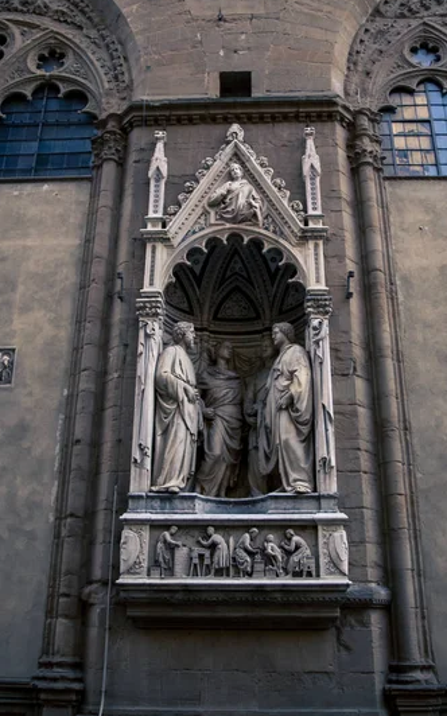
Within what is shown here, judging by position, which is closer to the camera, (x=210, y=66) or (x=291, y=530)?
(x=291, y=530)

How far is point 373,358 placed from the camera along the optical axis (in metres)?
9.69

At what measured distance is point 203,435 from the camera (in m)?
9.27

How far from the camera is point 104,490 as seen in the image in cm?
885

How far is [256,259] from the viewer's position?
1007cm

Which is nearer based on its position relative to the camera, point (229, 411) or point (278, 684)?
point (278, 684)

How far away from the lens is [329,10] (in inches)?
455

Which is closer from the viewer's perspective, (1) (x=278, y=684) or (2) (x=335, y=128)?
(1) (x=278, y=684)

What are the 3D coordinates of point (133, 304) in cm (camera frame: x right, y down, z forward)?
(-117, -70, 976)

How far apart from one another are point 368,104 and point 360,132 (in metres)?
0.95

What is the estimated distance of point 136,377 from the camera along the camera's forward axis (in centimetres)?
907

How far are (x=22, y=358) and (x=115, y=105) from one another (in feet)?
14.4

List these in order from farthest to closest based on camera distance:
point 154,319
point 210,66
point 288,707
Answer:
point 210,66 → point 154,319 → point 288,707

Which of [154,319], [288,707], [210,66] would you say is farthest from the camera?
[210,66]

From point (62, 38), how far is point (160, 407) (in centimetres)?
738

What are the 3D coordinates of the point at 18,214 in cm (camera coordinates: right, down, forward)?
(-303, -212, 1102)

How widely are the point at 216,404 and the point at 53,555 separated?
2.71m

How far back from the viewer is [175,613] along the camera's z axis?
798cm

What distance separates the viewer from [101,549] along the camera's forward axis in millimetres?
8556

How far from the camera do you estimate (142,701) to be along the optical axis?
310 inches

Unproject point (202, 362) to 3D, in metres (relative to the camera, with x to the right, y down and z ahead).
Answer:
(-0.28, 0.06, 9.92)

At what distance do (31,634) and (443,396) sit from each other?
5885 millimetres

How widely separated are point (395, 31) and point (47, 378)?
8.22m
